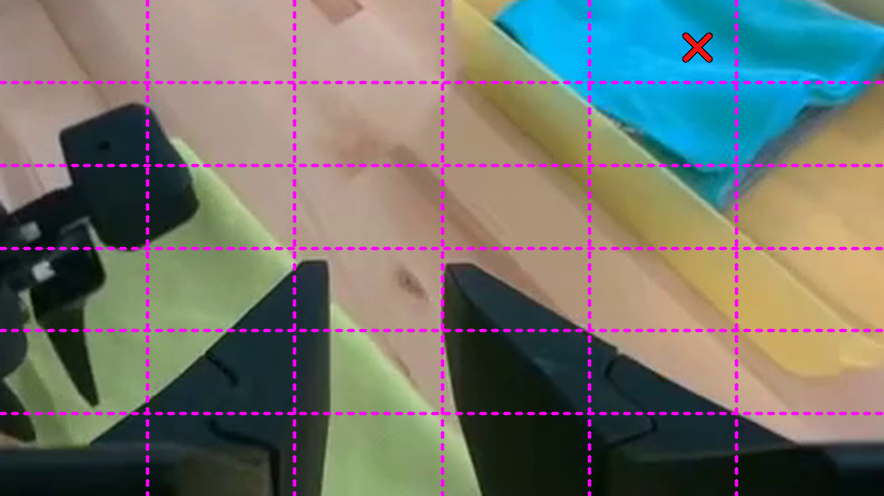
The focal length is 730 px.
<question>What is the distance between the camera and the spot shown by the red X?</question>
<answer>38cm, roughly.</answer>
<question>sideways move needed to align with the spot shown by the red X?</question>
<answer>For the spot shown by the red X: 18cm right.</answer>
